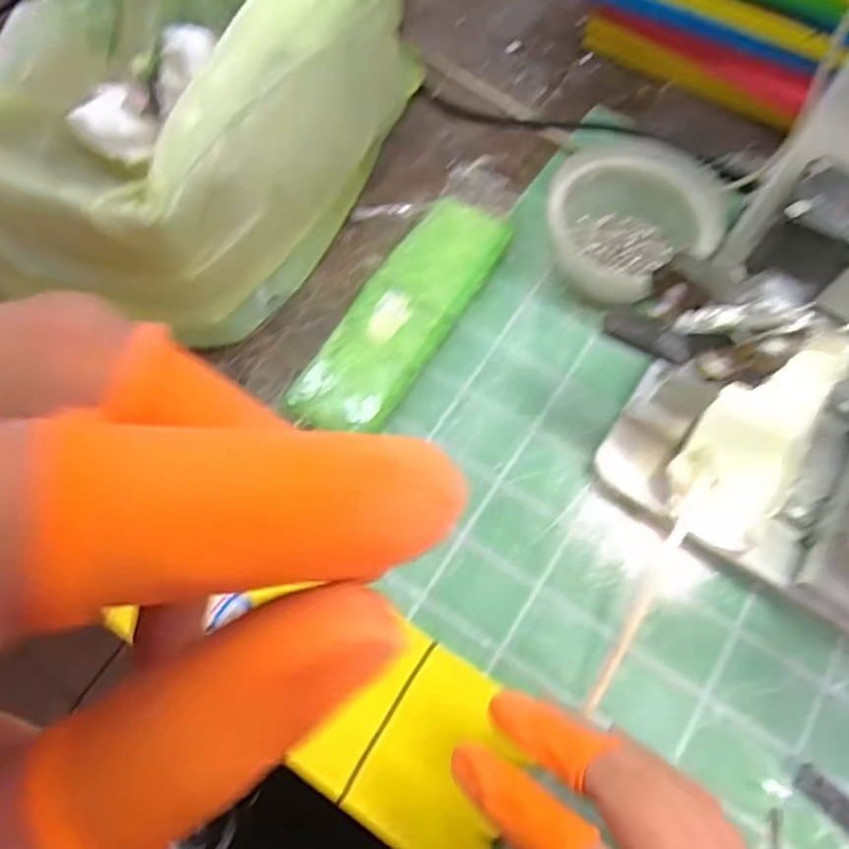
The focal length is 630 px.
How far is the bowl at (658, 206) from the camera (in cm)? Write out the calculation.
Endpoints: (546, 215), (729, 215)
Actual size: about 11.3 cm
Apparent size = 729 - 546 = 183 px
Depth = focal length * actual size / apparent size = 630 * 11.3 / 183 = 38.9 cm
